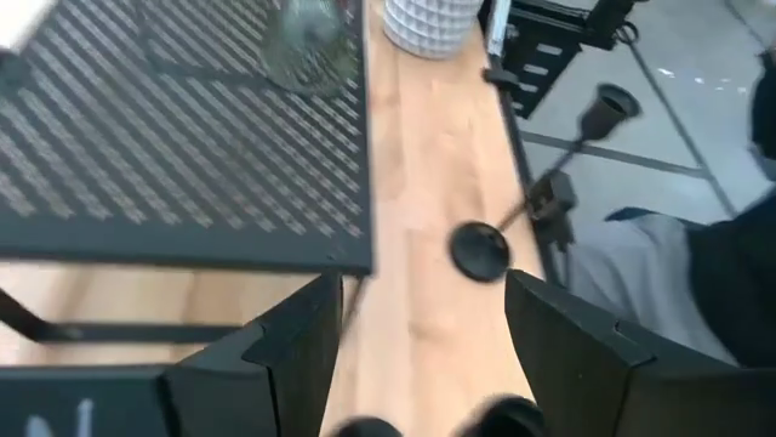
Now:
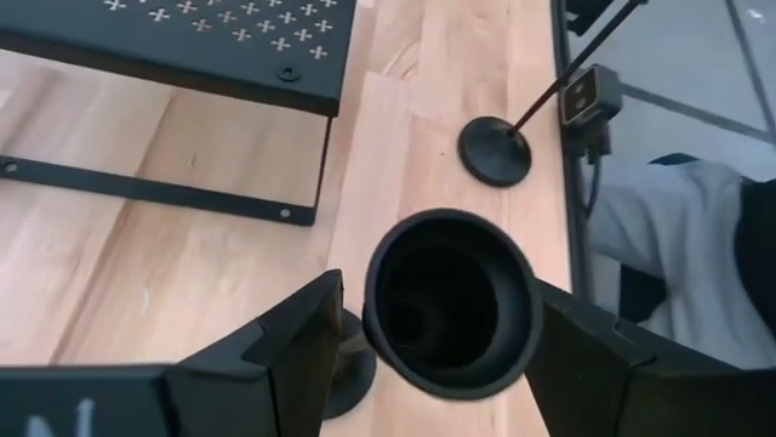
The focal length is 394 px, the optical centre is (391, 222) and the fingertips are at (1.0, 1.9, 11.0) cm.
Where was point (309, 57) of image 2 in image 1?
[350, 237]
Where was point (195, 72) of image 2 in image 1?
[258, 263]
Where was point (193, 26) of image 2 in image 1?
[262, 229]
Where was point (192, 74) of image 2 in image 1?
[256, 265]
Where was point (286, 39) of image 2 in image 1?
[330, 225]
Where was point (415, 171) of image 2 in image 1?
[416, 281]
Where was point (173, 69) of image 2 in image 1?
[240, 263]
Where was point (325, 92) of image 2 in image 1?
[364, 264]
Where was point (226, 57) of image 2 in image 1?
[283, 249]
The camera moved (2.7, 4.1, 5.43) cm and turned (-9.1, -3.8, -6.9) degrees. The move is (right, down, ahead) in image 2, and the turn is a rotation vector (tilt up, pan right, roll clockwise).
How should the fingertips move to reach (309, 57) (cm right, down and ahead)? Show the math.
Match in image 1: (350, 237)
Lens distortion: small
With the camera's turn undone = (350, 237) rotated by (9.1, 3.8, 6.9) degrees = (378, 171)
Disparity in y = 171 - 57 = 114 px
Pixels from centre = 171 - 222 = -51 px
Depth = (focal length * move down - pixels from centre * move ahead) / disparity = (394 * 4.1 - (-51) * 5.43) / 114 = (1615.4 - (-276.93)) / 114 = 1892.33 / 114 = 16.6 cm
Right of the camera = (x - centre x) * depth / focal length = (309 - 391) * 16.6 / 394 = -3.5 cm
Down from the camera = (y - centre y) * depth / focal length = (57 - 222) * 16.6 / 394 = -7.0 cm
Offset = (right, down, depth) - fingertips = (-3.5, -7.0, 16.6) - (1.0, 1.9, 11.0) = (-4.5, -8.9, 5.6) cm
Would the fingertips close on that exact spot? no
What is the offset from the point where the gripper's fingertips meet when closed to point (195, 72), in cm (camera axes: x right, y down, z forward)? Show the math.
Match in image 1: (258, 263)
Lens distortion: small
With the camera's turn undone = (258, 263) rotated by (9.1, 3.8, 6.9) degrees = (286, 186)
Disparity in y = 186 - 72 = 114 px
Pixels from centre = 186 - 222 = -36 px
Depth = (focal length * move down - pixels from centre * move ahead) / disparity = (394 * 4.1 - (-36) * 5.43) / 114 = (1615.4 - (-195.48)) / 114 = 1810.88 / 114 = 15.9 cm
Right of the camera = (x - centre x) * depth / focal length = (195 - 391) * 15.9 / 394 = -7.9 cm
Down from the camera = (y - centre y) * depth / focal length = (72 - 222) * 15.9 / 394 = -6.1 cm
Offset = (right, down, depth) - fingertips = (-7.9, -6.1, 15.9) - (1.0, 1.9, 11.0) = (-8.9, -8.0, 4.9) cm
Would the fingertips close on that exact spot? no
